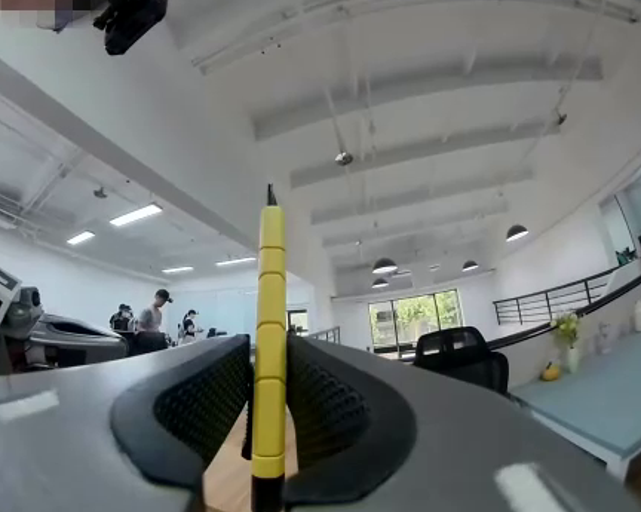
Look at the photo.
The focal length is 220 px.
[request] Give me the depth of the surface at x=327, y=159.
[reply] 373.1 cm
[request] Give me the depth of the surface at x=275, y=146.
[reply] 318.4 cm
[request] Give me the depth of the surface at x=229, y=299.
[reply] 610.9 cm
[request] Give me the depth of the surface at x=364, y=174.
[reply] 424.9 cm
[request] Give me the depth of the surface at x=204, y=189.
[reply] 165.1 cm
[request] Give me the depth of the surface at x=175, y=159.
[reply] 133.9 cm
